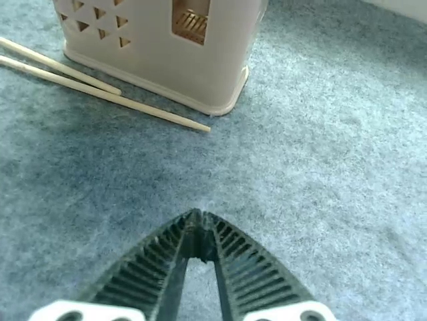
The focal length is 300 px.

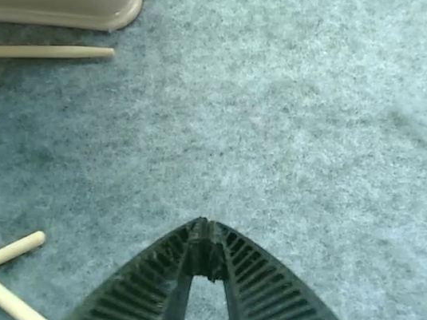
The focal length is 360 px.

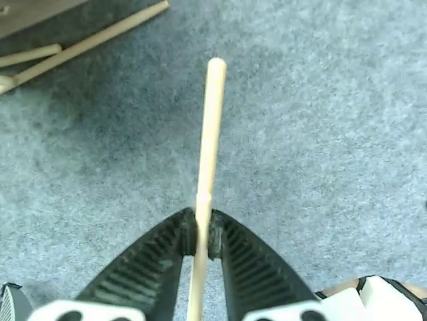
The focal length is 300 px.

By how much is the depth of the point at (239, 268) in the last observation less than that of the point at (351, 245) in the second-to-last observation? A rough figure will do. 5 cm
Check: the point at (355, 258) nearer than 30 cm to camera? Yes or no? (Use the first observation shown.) yes
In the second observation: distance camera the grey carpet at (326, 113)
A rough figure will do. 17 cm
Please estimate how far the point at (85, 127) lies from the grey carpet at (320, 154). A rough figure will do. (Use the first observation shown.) 17 cm
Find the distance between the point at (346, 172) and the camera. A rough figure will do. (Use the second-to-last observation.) 16 cm
